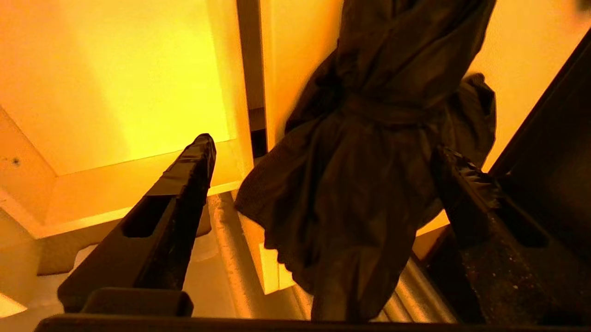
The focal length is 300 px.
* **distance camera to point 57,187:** 10.9 inches
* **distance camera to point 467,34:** 5.1 inches
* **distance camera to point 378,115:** 6.0 inches
